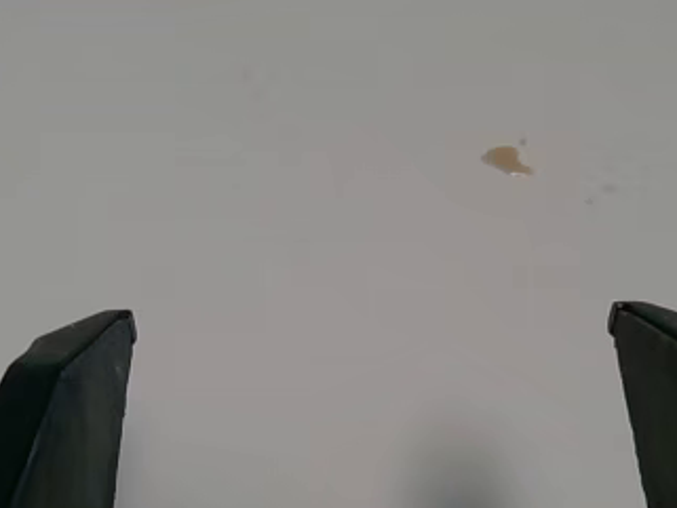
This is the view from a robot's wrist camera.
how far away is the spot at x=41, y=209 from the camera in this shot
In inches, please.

roughly 8.4 inches

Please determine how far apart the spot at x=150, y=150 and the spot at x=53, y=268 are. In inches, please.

roughly 1.9 inches

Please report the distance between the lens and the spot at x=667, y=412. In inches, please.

roughly 4.2 inches

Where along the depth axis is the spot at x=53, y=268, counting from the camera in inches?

roughly 7.9 inches

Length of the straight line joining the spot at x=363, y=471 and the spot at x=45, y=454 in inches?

roughly 3.9 inches

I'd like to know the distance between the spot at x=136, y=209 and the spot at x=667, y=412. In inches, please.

roughly 5.9 inches

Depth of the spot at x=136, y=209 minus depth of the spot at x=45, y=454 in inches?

roughly 5.1 inches

